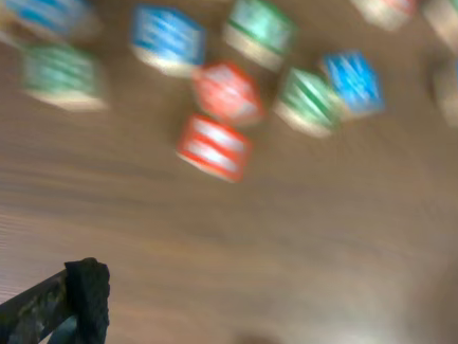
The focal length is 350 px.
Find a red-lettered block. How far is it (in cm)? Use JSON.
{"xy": [229, 100], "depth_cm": 24.1}
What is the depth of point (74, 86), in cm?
22.2
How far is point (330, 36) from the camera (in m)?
0.297
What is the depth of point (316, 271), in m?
0.268
